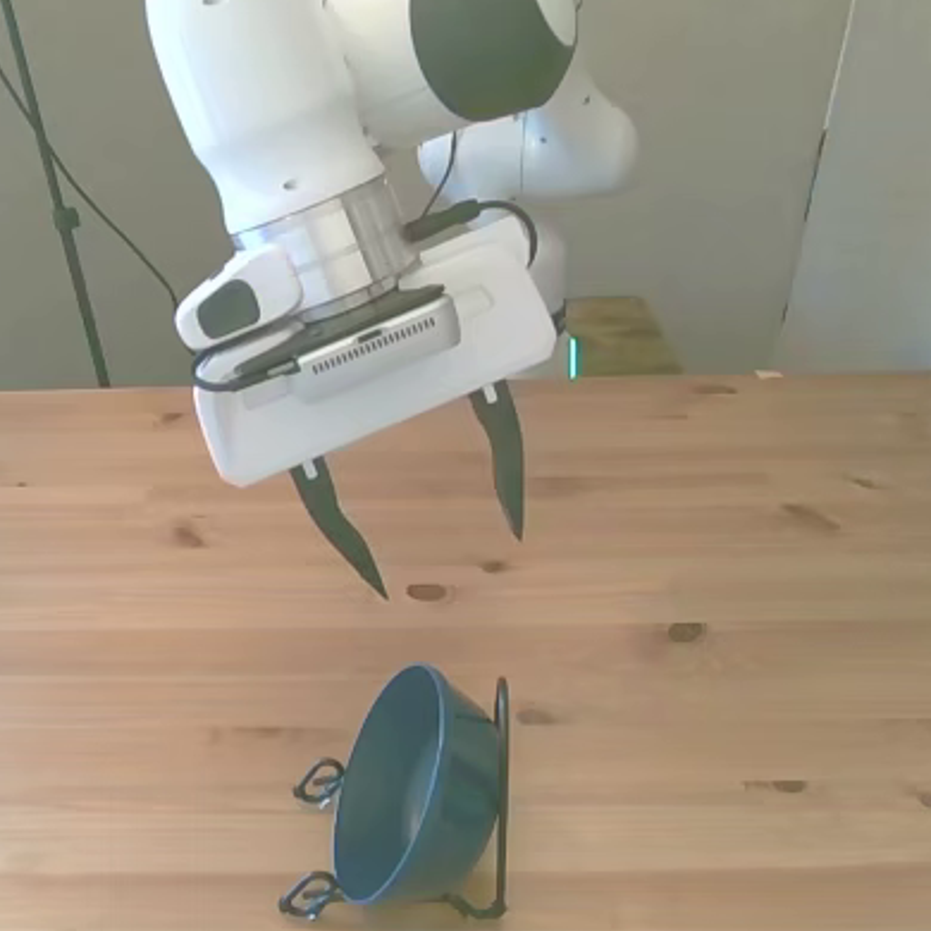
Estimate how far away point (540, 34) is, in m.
0.44
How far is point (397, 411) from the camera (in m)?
0.51
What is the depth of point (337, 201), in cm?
44.7
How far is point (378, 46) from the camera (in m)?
0.47
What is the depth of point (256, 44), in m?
0.42
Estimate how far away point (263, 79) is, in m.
0.42
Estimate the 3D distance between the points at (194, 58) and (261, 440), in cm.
19.0
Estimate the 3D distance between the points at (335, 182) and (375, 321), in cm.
7.9
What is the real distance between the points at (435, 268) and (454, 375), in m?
0.06
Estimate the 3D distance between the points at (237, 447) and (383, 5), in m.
0.23
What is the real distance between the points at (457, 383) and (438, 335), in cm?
2.9
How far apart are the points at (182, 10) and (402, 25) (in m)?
0.11
